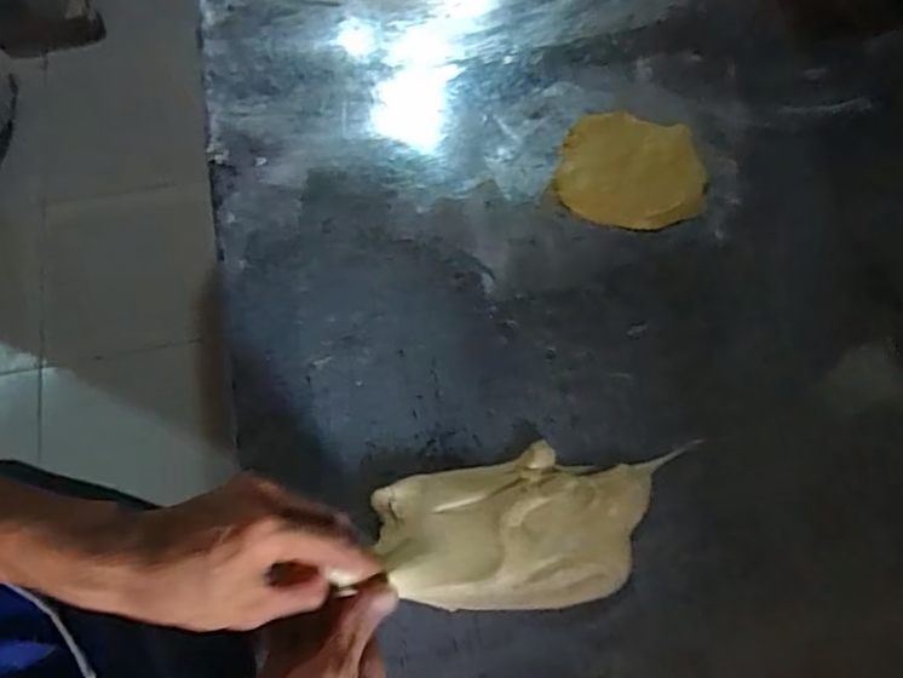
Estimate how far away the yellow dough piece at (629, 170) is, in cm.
55.2
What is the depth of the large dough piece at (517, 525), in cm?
44.4
